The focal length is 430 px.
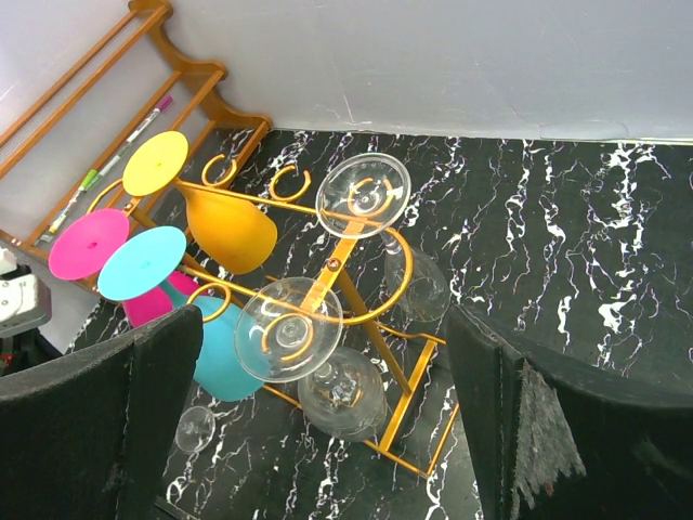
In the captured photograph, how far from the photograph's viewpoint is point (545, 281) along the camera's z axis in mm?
573

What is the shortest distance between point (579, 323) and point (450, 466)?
0.238m

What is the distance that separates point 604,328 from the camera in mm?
519

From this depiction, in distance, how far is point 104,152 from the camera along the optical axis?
2.649ft

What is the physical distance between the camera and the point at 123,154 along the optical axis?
0.800m

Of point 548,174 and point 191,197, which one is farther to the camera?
point 548,174

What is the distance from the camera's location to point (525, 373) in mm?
89

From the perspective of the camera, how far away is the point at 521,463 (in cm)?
9.1

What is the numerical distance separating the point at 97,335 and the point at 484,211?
723 millimetres

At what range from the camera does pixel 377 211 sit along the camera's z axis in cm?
29.0

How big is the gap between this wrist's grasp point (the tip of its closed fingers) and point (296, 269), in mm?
574

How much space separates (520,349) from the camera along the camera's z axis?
98mm

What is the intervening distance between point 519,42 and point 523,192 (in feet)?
0.698

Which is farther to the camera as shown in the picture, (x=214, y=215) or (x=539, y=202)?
(x=539, y=202)

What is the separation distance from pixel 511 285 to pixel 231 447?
452 millimetres

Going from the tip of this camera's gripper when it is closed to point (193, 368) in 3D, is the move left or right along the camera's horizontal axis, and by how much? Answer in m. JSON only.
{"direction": "left", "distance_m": 0.042}

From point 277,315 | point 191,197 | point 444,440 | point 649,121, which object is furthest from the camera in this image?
point 649,121

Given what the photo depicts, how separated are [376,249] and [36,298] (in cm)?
45.9

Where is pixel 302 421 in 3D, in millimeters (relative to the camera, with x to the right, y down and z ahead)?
(-61, 216, 581)

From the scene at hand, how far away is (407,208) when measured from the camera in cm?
70.9

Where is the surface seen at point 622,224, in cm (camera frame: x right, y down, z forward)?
(37.6, -5.4, 57.8)

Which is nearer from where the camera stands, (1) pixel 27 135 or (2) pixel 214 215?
(2) pixel 214 215

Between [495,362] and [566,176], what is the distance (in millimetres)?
636

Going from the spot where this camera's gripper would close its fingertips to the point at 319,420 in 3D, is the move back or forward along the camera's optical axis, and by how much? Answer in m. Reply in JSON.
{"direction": "forward", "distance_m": 0.182}

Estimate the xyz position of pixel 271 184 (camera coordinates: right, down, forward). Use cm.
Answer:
(-15.1, -15.7, 84.6)

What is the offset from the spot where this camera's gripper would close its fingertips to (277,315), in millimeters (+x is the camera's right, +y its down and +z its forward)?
(-36, 16, 118)

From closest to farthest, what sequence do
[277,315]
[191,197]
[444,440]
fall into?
[277,315], [191,197], [444,440]
